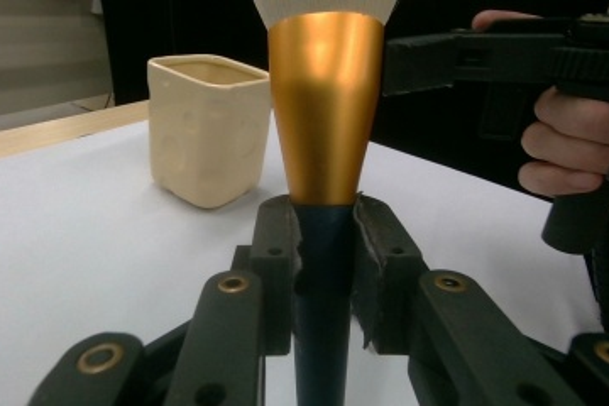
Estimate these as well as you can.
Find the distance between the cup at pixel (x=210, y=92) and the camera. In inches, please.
10.0
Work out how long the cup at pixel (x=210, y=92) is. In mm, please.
136
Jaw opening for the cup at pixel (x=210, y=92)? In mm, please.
96
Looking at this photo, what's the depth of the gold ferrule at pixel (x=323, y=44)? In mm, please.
76
